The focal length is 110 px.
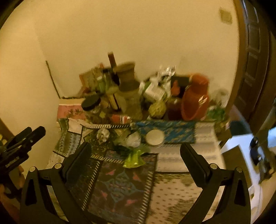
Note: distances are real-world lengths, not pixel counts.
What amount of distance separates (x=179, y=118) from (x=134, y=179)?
0.929 ft

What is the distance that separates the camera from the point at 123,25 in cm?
42.3

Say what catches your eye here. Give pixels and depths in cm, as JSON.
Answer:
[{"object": "foil ball", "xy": [103, 135], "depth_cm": 40.0}, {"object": "round tin", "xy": [154, 138], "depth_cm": 37.2}]

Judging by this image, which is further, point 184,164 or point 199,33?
point 199,33

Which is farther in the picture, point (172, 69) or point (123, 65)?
point (172, 69)

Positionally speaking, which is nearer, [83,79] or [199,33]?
[199,33]

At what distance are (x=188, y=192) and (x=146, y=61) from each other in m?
0.64

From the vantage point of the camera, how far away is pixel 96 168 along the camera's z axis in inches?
13.56

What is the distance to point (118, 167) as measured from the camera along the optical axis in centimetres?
33.6

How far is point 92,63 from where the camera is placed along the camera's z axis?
2.020 feet

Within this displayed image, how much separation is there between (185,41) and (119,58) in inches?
15.56

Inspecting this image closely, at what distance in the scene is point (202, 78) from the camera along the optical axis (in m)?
0.28

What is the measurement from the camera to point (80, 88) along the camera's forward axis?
778 millimetres

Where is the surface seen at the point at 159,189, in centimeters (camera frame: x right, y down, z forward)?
(7.3, 22.5, 25.0)

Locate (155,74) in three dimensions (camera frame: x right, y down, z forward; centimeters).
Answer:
(12.1, -24.0, 60.4)

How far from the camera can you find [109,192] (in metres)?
0.27

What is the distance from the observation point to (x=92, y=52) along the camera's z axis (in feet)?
1.83

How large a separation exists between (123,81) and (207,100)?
1.032ft
